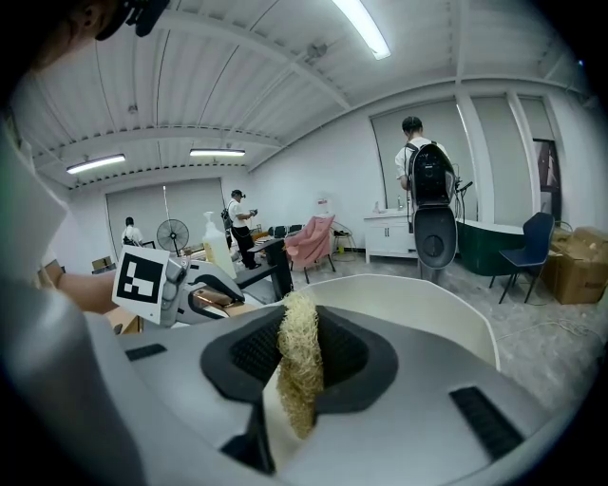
- Give me the range from the camera to the straw-coloured scrubber at (301, 356).
- approx. 8 centimeters
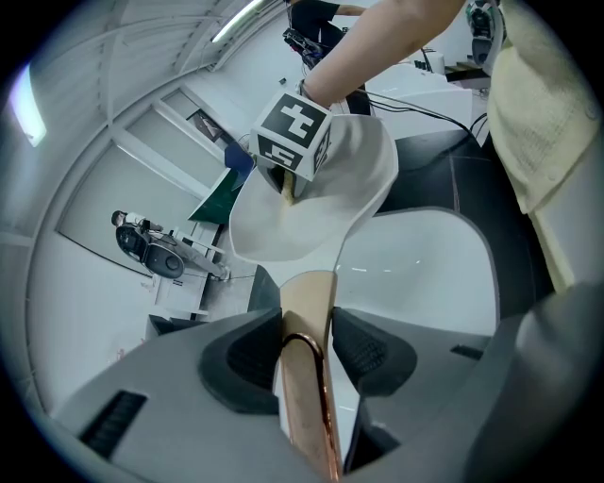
- Give me the range from the camera to point (410, 328).
- approx. 5 centimeters
